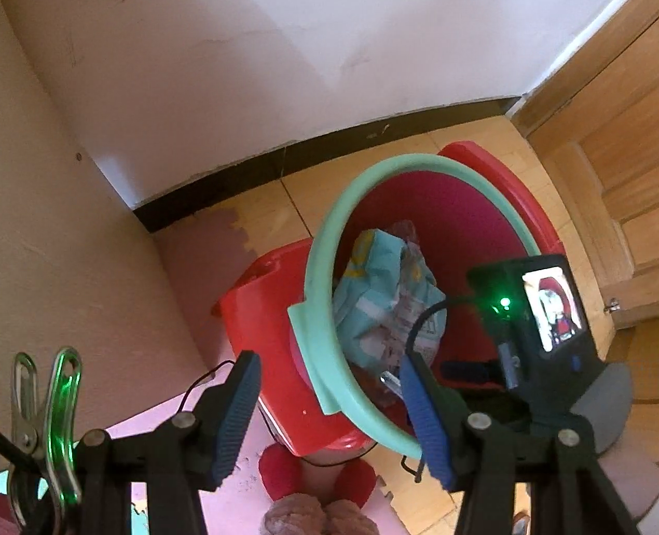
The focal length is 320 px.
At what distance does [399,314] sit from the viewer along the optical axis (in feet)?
0.910

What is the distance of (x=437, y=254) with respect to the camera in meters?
0.371

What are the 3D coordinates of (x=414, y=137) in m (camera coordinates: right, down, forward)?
(0.267, -0.411, 0.919)

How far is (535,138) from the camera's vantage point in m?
1.033

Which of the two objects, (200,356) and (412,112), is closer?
(200,356)

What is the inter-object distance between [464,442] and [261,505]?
0.724 meters

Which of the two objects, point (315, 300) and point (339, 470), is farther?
point (339, 470)

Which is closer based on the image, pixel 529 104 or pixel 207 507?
pixel 207 507

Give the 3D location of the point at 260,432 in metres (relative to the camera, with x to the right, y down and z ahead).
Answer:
(-0.151, 0.356, 0.615)

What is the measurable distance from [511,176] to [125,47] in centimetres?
46.9

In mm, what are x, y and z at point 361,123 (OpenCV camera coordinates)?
(79, -354, 727)

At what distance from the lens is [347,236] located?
26.0 centimetres

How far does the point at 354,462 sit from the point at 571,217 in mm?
1198

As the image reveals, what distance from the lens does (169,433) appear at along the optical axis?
0.066 m

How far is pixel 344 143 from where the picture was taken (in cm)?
78.0

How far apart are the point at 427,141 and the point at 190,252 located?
2.512ft

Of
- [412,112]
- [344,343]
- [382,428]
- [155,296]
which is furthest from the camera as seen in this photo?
[412,112]

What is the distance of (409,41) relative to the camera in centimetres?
49.2

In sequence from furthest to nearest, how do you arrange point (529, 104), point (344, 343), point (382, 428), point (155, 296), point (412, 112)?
point (529, 104) → point (412, 112) → point (155, 296) → point (344, 343) → point (382, 428)

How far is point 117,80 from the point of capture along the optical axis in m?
0.288

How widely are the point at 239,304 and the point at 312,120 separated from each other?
42.5cm

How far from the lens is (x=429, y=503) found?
2.093ft

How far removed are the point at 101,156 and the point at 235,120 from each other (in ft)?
0.795
